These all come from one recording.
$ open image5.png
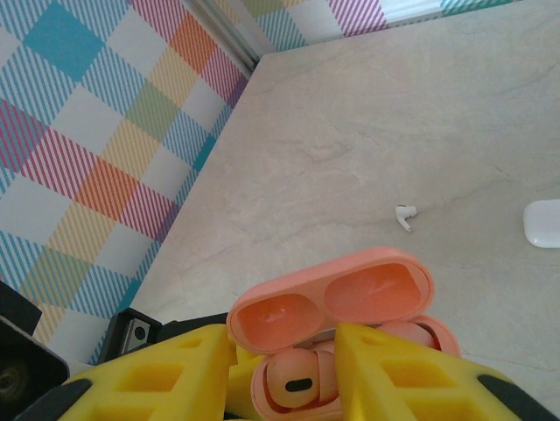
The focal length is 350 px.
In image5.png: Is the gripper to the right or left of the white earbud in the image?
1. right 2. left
2.

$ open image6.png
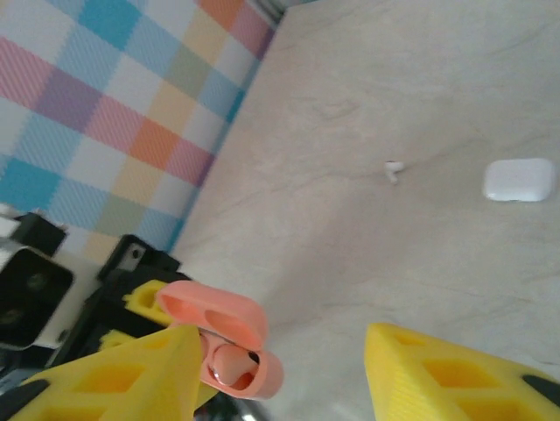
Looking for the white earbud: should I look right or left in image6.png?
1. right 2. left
1.

